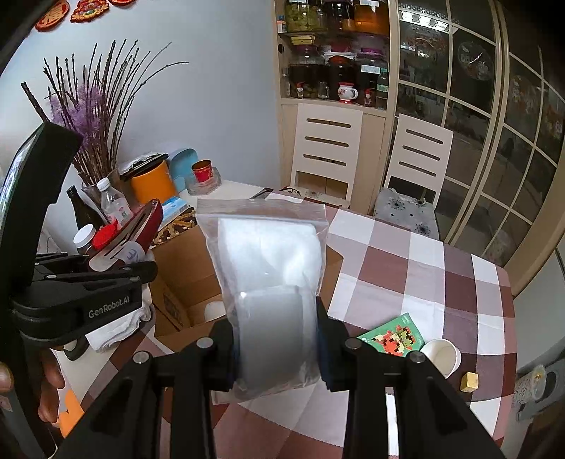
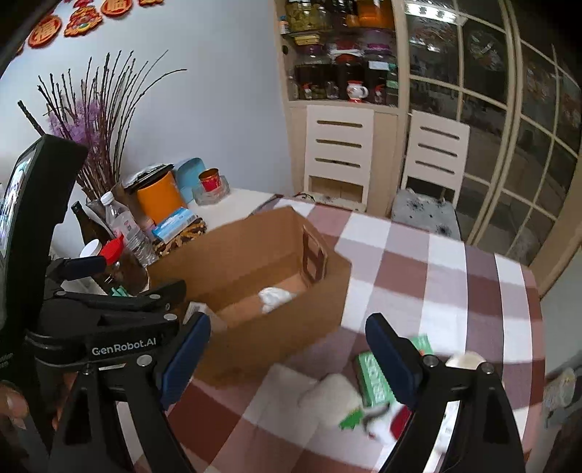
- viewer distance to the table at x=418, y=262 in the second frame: 42cm
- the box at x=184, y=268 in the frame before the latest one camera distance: 32cm
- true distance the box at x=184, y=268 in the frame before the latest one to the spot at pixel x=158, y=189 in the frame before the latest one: 37cm
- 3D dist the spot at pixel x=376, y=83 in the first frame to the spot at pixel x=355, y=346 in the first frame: 120cm
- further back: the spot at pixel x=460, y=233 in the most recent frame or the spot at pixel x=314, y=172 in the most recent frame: The spot at pixel x=314, y=172 in the most recent frame
